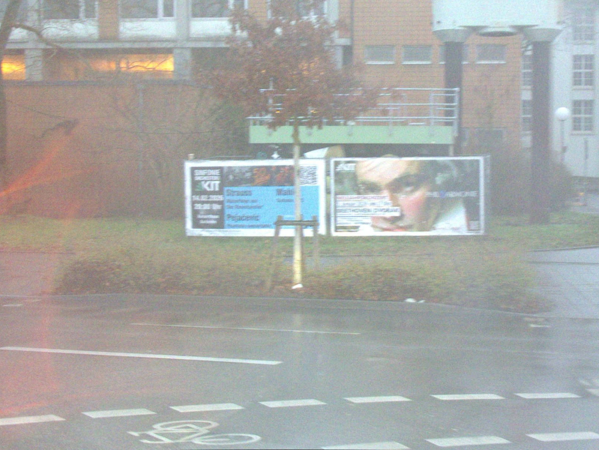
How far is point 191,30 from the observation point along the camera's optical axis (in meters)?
57.4

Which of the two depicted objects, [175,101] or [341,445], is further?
[175,101]

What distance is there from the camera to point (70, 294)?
2028 centimetres

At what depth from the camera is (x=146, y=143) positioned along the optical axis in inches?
1756

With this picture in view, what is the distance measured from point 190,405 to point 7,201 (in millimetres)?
26984

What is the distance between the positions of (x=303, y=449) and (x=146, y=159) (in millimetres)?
36958

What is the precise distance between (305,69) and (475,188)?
10.4m

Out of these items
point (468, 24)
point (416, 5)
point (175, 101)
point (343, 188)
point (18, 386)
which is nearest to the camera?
point (18, 386)

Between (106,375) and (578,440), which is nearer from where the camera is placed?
(578,440)

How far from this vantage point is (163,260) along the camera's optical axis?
65.9 ft

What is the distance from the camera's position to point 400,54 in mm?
56898

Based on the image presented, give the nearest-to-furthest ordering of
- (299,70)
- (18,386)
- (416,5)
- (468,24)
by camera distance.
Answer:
1. (18,386)
2. (299,70)
3. (468,24)
4. (416,5)

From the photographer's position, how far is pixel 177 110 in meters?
41.6

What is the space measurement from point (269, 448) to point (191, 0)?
1997 inches

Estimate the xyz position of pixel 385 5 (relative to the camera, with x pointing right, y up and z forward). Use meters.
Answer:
(3.79, 9.63, 56.79)

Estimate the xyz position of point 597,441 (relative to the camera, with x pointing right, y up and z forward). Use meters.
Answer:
(2.00, -1.44, 8.64)

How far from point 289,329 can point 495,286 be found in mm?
3388

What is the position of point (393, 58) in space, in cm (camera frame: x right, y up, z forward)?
(416, 733, 5693)

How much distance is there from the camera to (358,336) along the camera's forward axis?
18876 mm

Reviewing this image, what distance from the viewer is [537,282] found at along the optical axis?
61.2ft

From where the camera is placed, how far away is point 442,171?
94.2 feet

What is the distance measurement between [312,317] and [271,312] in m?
0.61

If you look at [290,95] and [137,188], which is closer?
[290,95]
